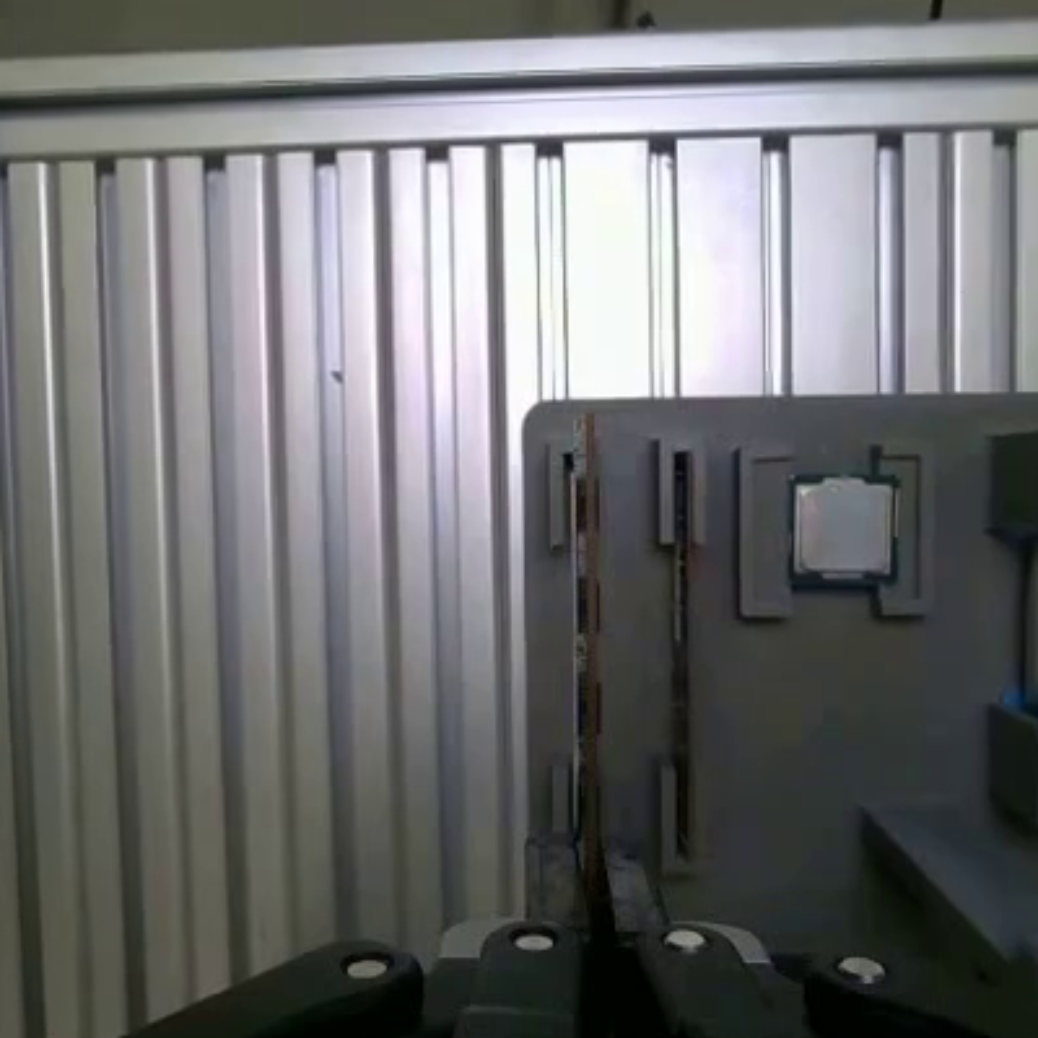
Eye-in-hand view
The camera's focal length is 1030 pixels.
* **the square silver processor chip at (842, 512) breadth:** 3.4 cm
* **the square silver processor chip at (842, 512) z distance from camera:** 34.0 cm
